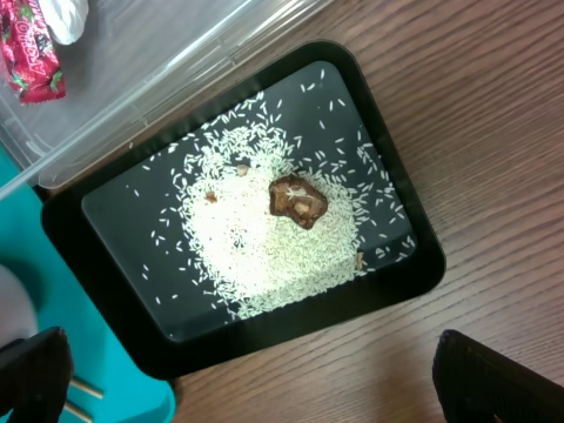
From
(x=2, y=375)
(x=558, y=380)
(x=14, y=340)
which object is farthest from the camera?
(x=558, y=380)

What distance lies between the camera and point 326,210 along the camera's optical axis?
28.2 cm

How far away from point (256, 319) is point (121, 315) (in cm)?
12.2

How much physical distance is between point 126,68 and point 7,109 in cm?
11.6

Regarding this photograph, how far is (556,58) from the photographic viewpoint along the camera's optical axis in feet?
0.840

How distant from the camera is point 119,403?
0.401 m

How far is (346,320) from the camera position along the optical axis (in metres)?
0.297

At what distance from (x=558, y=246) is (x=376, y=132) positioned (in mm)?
159

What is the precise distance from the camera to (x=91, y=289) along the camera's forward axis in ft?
1.027

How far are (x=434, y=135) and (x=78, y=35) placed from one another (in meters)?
0.261

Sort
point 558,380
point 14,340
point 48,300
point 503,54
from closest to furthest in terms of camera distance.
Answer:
point 503,54 → point 14,340 → point 558,380 → point 48,300

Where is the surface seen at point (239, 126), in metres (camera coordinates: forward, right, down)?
(0.289, -0.033, -0.065)

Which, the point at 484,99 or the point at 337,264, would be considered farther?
the point at 337,264

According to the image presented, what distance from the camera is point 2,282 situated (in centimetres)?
30.2

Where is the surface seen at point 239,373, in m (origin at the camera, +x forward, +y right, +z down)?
(0.371, -0.043, 0.158)

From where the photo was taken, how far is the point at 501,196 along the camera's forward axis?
288 millimetres

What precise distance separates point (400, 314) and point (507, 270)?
8.7cm

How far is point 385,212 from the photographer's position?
0.980 feet

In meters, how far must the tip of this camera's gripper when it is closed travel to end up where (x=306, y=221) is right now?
0.190

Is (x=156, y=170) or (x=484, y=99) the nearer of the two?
(x=484, y=99)

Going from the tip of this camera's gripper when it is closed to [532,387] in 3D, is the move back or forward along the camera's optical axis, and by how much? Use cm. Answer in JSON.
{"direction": "back", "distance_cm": 2.6}

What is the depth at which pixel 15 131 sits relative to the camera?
0.308 metres

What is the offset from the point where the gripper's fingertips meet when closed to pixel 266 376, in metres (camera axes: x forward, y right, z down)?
(0.274, -0.008, 0.125)

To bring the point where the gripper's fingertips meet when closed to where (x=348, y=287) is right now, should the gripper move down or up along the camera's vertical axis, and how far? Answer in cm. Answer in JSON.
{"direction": "down", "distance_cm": 2.8}

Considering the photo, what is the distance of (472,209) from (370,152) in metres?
0.088

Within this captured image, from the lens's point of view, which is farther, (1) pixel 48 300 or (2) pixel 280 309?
(1) pixel 48 300

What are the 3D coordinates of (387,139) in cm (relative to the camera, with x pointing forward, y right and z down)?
(25.8, 6.9, -4.8)
